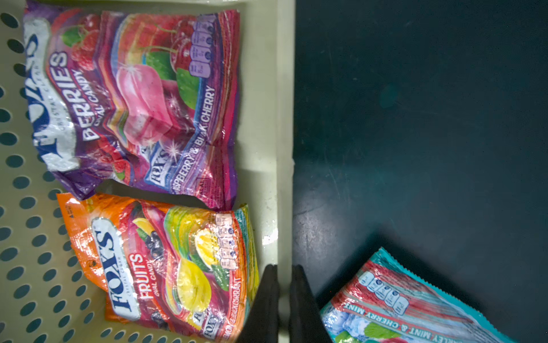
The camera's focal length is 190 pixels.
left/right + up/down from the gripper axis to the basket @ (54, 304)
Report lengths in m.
left by 0.192 m / down by 0.081 m
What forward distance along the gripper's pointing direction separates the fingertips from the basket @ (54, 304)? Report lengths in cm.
3.3 cm
